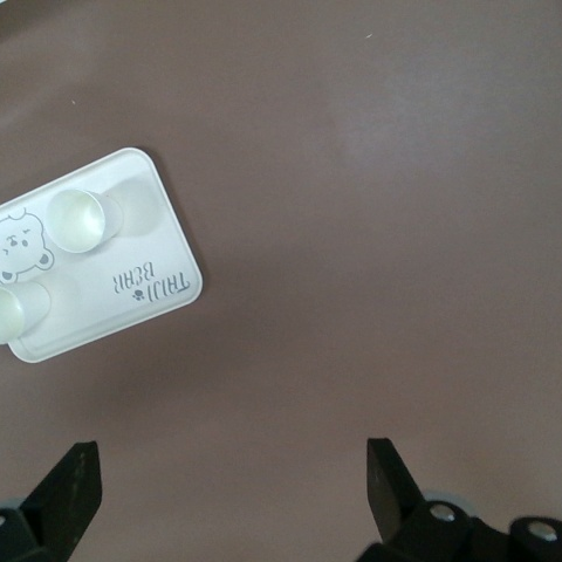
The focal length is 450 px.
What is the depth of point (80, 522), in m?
0.132
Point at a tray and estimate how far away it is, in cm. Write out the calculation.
Pixel: (142, 274)
Edge pixels: (46, 183), (113, 333)
Span in the image = √((113 - 46)² + (333 - 183)²) = 164 px
True span ≈ 22.6 cm
Depth = focal length × true span / span in the image = 450 × 22.6 / 164 = 62.0 cm
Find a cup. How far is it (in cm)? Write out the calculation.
Pixel: (1, 310)
Edge pixels: (6, 285), (11, 340)
Span in the image = √((11 - 6)² + (340 - 285)²) = 55 px
True span ≈ 7.1 cm
Depth = focal length × true span / span in the image = 450 × 7.1 / 55 = 58.1 cm
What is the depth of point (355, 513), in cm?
67.0
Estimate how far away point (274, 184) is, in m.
0.589
